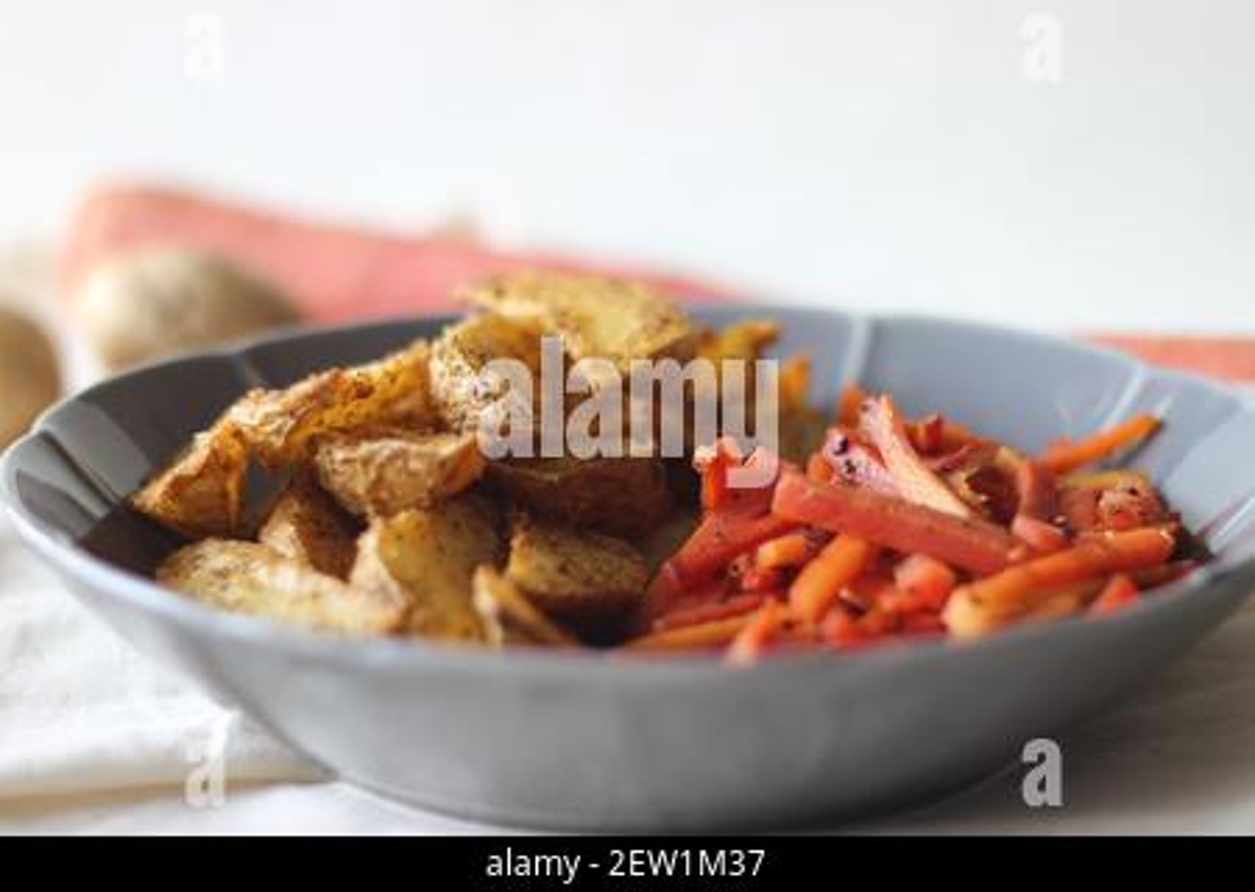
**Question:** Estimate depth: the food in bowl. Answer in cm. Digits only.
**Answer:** 51.5

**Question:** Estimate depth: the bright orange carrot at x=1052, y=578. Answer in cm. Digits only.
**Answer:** 46.6

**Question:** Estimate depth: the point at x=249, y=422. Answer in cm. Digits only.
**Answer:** 51.1

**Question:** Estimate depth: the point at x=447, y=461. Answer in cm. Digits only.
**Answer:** 48.6

